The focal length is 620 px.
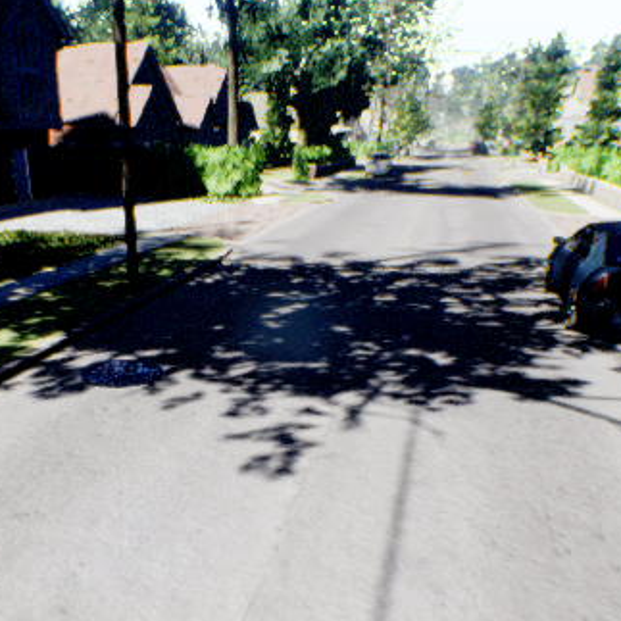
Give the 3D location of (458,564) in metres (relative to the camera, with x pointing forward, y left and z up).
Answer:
(4.72, -1.14, -1.98)

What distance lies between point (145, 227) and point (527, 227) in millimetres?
13413

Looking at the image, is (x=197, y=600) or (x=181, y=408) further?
(x=181, y=408)

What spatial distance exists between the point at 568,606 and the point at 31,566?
3935mm

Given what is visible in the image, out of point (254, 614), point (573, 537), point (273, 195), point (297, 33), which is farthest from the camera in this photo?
point (297, 33)

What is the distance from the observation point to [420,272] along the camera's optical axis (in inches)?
620

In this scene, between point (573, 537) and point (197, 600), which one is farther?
point (573, 537)

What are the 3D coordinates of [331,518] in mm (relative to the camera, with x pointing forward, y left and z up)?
(5188, -179, -1807)

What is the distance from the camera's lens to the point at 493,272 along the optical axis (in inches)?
630

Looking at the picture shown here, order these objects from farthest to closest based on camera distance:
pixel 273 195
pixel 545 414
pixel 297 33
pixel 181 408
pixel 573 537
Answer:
pixel 297 33 → pixel 273 195 → pixel 545 414 → pixel 181 408 → pixel 573 537

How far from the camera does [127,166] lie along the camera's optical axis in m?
12.0

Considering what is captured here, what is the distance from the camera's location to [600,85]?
73.4 m

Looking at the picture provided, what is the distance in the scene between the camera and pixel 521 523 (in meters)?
5.37

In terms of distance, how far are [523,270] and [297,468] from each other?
11.8 meters

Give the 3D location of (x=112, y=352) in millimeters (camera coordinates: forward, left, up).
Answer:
(9024, 3011, -646)

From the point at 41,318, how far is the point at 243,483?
6266mm

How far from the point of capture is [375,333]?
34.8 ft

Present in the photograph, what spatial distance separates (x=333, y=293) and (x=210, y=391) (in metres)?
5.92

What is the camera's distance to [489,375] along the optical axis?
893 centimetres

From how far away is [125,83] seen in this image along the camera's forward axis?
11.7 metres

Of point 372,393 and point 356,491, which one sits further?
point 372,393

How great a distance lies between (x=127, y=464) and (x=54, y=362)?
11.1 ft

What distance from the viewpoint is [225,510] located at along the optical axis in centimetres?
515
